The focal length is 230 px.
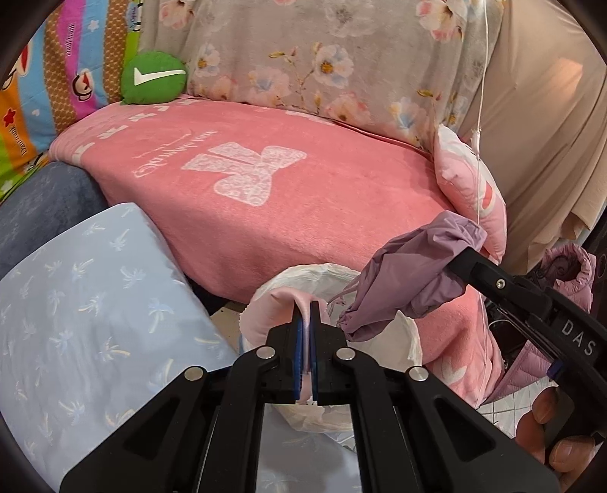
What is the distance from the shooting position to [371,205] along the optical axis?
47.3cm

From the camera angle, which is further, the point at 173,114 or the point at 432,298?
the point at 173,114

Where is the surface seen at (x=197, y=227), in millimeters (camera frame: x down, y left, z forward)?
(-37, 204, 392)

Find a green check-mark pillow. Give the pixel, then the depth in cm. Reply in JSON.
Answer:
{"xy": [154, 78], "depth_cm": 67.5}

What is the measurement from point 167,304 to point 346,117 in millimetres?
863

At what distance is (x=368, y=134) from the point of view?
811 millimetres

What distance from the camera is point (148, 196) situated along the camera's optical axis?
1.251 feet

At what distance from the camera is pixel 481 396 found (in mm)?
399

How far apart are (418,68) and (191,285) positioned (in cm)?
98.4

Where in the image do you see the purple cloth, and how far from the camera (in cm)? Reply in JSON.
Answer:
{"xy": [413, 272], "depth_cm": 13.5}

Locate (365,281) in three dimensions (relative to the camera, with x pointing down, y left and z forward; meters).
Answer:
(0.025, -0.041, 0.166)

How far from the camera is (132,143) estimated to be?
0.46 m

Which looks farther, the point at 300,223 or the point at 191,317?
the point at 300,223

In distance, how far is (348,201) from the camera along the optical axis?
0.46 m

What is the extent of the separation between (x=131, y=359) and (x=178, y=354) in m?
0.07

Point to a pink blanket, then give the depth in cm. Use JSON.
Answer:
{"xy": [304, 182], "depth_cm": 47.4}

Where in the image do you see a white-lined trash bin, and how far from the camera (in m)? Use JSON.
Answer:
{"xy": [304, 275], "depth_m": 0.347}

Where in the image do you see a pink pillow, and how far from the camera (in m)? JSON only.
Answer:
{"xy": [470, 189], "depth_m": 0.486}

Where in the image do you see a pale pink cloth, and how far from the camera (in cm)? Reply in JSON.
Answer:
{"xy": [271, 314], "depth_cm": 12.0}

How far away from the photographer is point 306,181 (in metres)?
0.48

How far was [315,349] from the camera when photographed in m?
0.08

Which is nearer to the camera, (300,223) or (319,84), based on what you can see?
(300,223)

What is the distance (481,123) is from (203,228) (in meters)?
0.94
